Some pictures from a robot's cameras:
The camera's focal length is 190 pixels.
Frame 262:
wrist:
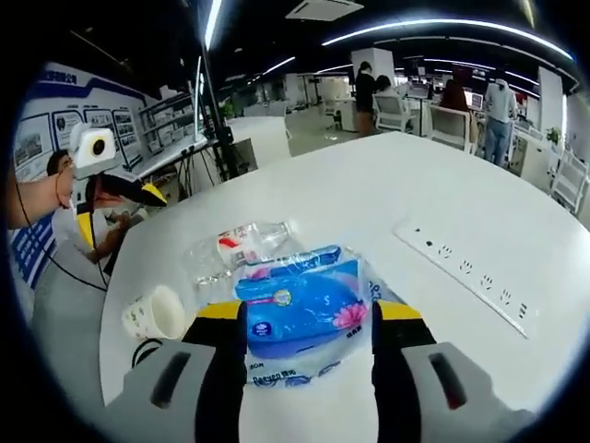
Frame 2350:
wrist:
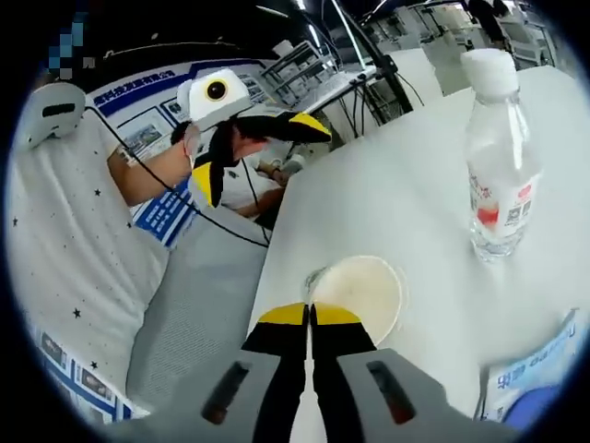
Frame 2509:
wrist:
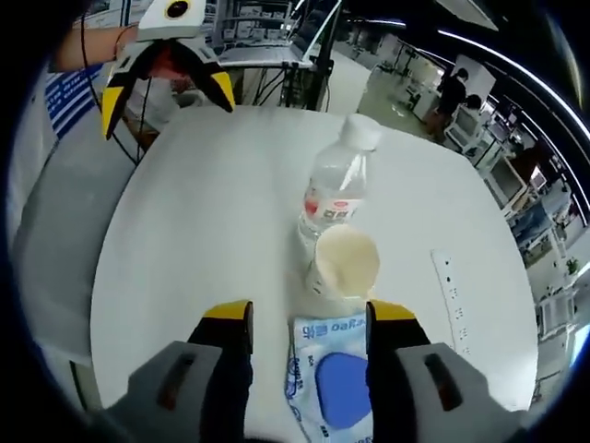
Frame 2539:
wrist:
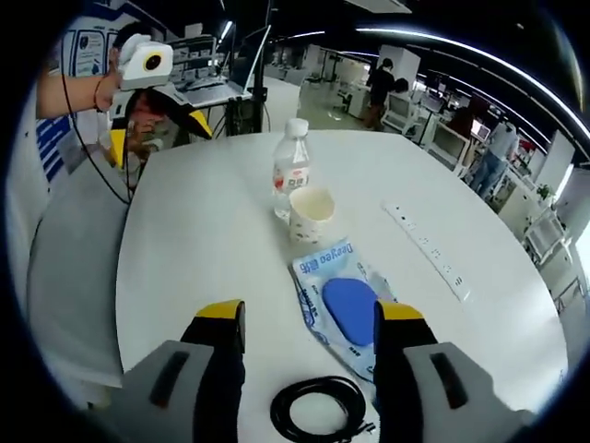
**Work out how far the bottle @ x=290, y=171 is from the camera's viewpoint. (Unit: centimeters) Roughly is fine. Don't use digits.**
Twenty-eight centimetres.

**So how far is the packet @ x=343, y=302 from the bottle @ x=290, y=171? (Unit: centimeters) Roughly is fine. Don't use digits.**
Twenty centimetres.

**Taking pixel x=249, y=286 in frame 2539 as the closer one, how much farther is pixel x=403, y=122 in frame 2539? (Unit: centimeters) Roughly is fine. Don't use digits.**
Two hundred eight centimetres.

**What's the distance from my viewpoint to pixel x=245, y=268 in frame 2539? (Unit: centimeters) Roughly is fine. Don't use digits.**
Twenty-eight centimetres.

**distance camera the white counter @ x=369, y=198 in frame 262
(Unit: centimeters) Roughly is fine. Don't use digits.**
Thirty-seven centimetres.

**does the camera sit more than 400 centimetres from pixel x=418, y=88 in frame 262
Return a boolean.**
False

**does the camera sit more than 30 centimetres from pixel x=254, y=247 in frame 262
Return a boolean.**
False

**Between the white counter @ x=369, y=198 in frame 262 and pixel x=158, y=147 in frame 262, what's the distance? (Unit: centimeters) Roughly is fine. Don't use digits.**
Five hundred fourteen centimetres.

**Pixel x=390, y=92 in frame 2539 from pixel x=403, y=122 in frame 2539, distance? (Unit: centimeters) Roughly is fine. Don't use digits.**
Forty-eight centimetres.

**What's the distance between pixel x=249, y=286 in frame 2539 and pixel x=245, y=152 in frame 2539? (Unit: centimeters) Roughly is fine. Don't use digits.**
Forty centimetres.

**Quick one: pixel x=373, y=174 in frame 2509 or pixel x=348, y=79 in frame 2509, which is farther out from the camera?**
Pixel x=348, y=79 in frame 2509.

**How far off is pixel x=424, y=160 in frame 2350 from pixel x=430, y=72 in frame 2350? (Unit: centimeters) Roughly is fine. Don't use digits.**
One hundred seventy-six centimetres.

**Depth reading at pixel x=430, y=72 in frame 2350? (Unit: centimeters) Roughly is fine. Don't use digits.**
One hundred fourteen centimetres.

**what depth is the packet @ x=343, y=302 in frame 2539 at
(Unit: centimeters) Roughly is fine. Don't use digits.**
Twenty-five centimetres.

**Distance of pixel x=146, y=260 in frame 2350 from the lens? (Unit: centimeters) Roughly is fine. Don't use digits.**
Twenty-five centimetres.

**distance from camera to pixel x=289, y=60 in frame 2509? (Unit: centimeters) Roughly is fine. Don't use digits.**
Thirty-six centimetres.

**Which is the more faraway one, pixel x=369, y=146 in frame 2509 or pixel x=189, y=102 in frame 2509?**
Pixel x=189, y=102 in frame 2509.

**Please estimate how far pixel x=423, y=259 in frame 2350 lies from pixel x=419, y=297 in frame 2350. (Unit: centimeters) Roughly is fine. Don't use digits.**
Four centimetres.

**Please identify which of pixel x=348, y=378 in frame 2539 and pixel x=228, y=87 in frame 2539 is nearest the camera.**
Pixel x=348, y=378 in frame 2539.

